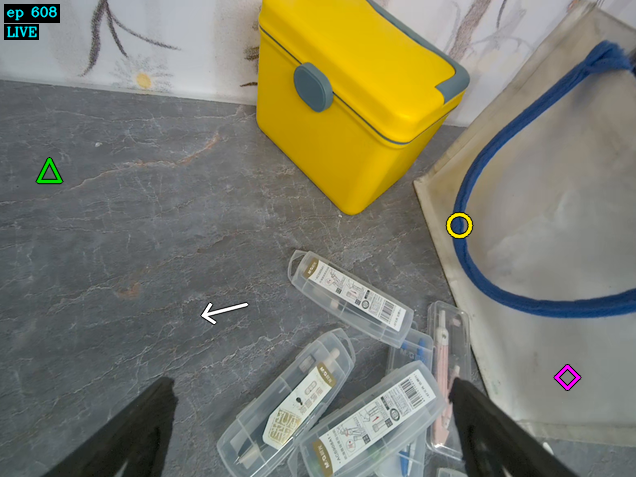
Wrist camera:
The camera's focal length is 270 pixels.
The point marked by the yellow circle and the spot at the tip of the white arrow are 26.6 cm apart.
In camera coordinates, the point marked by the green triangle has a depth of 28.0 cm.
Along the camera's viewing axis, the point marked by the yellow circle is 28.2 cm out.
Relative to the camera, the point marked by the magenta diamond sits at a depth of 23.3 cm.
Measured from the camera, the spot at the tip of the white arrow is 25.7 cm away.
